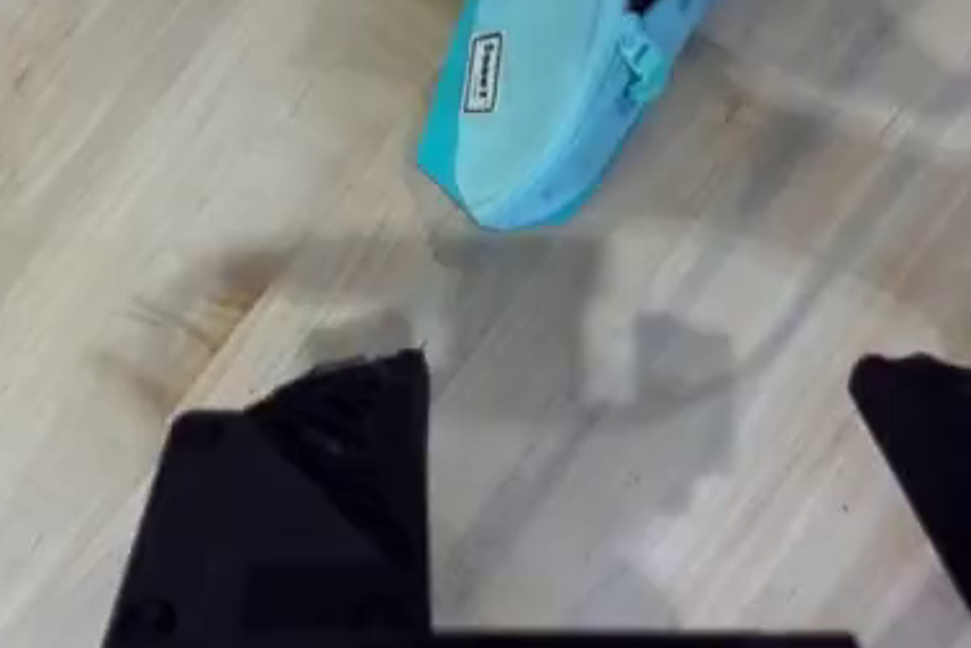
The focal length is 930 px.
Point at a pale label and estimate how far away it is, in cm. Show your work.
Location: (493, 67)
Endpoints: (478, 111), (489, 32)
Size in pixels = √((489 − 478)² + (111 − 32)²) = 80 px
Real size ≈ 3.3 cm
Distance = focal length × real size ÷ size in pixels = 930 × 3.3 ÷ 80 = 38.4 cm
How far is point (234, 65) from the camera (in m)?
0.426
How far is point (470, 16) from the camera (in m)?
0.399
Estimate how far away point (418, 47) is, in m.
0.429
